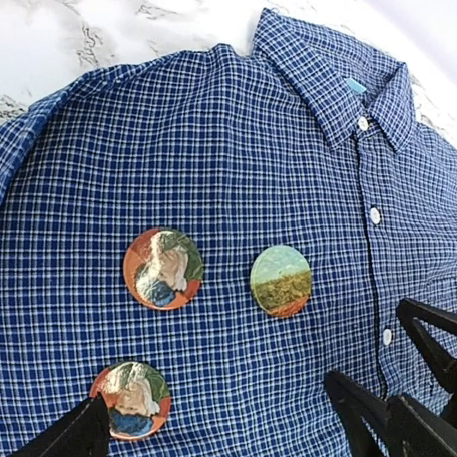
Trimming the picture from its left side, which would disappear sooner: the collar or the orange-rimmed badge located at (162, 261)?
=> the orange-rimmed badge
Someone meant to say 'the right one' of the orange-rimmed badge and the collar, as the camera sees them, but said 'the left one' by mistake. Which did they intend, the orange-rimmed badge or the collar?
=> the collar
If the items were listed from top to bottom as they appear in the image, would the collar come before the orange-rimmed badge?
=> yes
